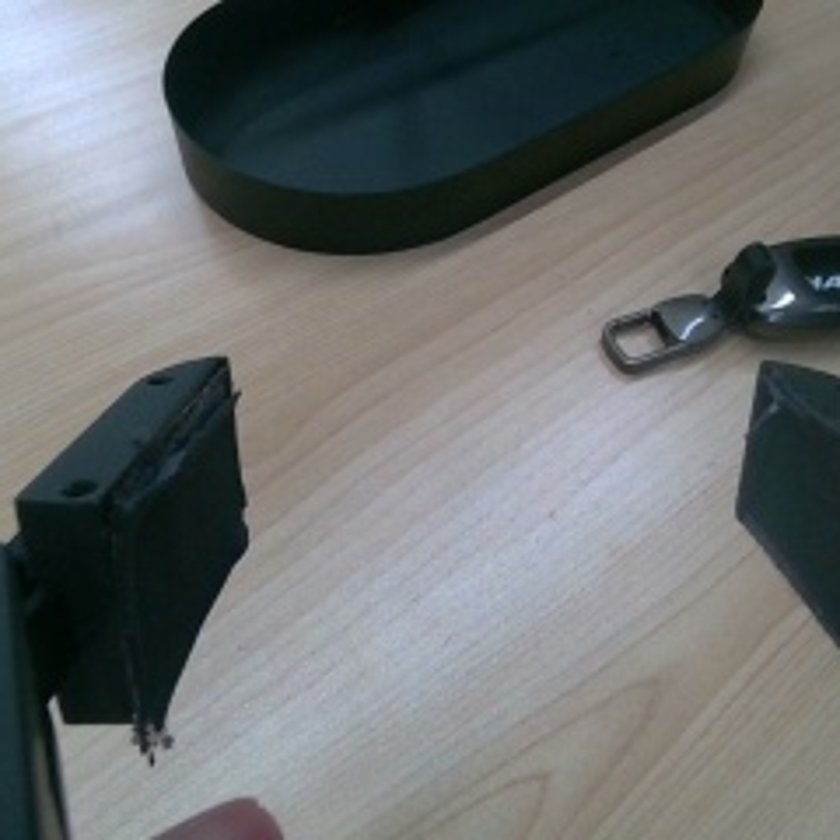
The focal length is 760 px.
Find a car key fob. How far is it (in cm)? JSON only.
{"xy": [803, 288], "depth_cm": 26.1}
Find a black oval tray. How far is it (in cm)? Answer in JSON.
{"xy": [379, 113], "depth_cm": 33.8}
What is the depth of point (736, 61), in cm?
35.3
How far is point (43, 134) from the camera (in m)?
0.321
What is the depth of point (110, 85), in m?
0.341
